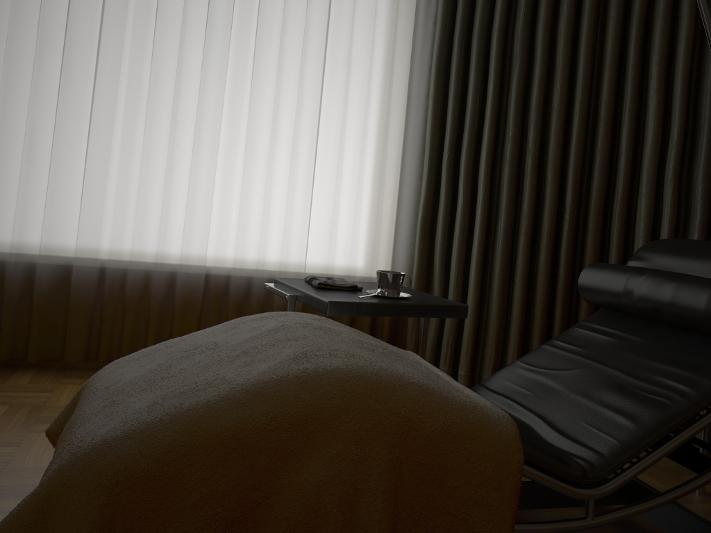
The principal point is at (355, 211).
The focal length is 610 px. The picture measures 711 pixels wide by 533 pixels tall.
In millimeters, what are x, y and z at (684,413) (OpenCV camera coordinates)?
(685, 422, 1278)

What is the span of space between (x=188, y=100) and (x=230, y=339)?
167cm

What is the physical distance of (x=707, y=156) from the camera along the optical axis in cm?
239

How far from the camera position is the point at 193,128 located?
2752 millimetres

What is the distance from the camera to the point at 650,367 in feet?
4.81

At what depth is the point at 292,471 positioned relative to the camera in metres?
1.00

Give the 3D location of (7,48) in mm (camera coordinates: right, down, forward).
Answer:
(-1420, -665, 2500)

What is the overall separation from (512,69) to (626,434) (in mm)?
1870

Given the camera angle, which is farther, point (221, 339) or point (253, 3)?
point (253, 3)

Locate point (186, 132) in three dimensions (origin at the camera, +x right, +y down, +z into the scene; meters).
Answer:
(-0.76, -0.35, 2.75)

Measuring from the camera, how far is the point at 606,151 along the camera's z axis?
2609 mm

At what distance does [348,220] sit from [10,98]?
5.06ft

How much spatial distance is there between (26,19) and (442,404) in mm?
2402

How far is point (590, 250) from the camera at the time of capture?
8.61ft

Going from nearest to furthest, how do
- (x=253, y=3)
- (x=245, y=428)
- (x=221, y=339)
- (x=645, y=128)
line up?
(x=245, y=428)
(x=221, y=339)
(x=645, y=128)
(x=253, y=3)

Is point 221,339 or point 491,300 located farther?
point 491,300

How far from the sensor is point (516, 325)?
268cm

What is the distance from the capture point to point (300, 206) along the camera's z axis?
2.88 m

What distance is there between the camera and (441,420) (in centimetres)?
109

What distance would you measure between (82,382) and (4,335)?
0.39 m

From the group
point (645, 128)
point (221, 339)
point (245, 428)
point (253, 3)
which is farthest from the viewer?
point (253, 3)

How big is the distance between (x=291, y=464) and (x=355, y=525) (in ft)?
0.49

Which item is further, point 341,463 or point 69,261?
point 69,261
